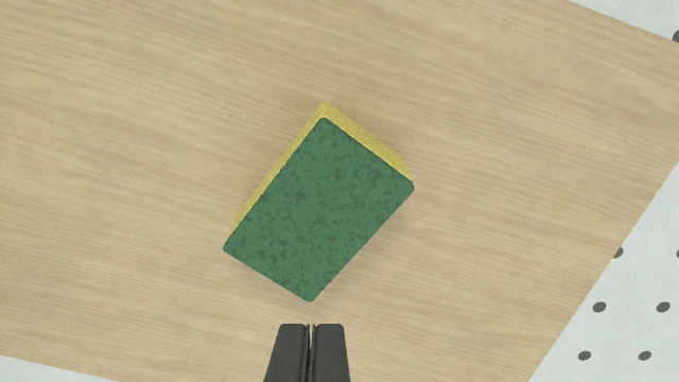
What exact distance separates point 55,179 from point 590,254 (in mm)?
320

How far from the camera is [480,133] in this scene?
0.244m

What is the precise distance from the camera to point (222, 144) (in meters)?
0.247

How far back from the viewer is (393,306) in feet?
0.959

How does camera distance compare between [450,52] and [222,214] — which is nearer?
[450,52]

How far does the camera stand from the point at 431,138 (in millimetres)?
245

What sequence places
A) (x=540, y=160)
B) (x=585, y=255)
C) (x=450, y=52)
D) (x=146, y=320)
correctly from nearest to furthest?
1. (x=450, y=52)
2. (x=540, y=160)
3. (x=585, y=255)
4. (x=146, y=320)

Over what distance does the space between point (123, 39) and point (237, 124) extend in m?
0.068

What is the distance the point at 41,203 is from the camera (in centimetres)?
26.1

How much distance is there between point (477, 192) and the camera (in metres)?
0.259

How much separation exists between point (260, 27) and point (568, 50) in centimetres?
15.5

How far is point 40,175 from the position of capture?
0.833ft

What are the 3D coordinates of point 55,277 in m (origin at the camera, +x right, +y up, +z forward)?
(-0.179, -0.054, 0.283)

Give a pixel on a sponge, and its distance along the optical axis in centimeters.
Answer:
(319, 204), 21.9 centimeters

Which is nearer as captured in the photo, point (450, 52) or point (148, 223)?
point (450, 52)

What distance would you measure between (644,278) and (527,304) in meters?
0.074

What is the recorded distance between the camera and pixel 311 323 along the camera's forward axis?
0.978 ft

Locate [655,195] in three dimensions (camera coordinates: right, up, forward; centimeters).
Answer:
(18.3, -0.3, 26.0)
